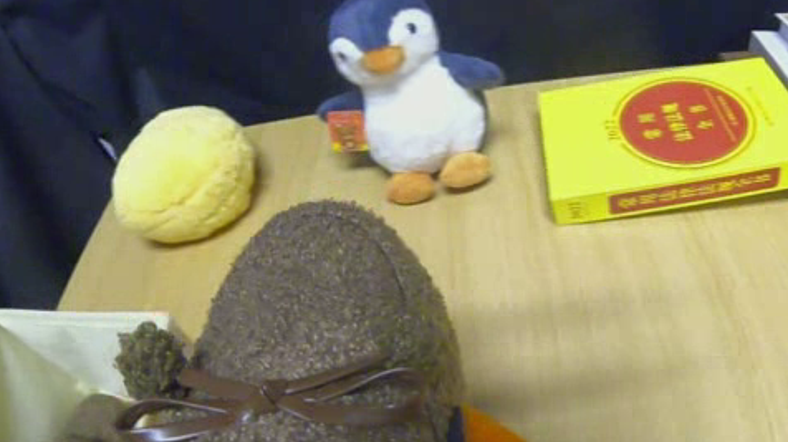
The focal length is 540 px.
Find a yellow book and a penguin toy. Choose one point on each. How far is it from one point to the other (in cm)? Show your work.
Yellow book: at (677, 141), depth ≈ 47.9 cm
Penguin toy: at (409, 95), depth ≈ 50.6 cm
Offset in the image plane ≈ 26.0 cm
Depth offset = 50.6 - 47.9 = 2.7 cm
Total distance = √(offset in the image plane² + depth offset²) = √(26.0² + 2.7²) = 26.1 cm
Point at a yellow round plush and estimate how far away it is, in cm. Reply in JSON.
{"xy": [184, 171], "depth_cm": 50.0}
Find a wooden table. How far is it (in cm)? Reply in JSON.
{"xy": [768, 353], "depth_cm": 35.6}
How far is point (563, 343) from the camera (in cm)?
40.7
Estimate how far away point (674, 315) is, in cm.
40.4
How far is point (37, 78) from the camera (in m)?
0.740
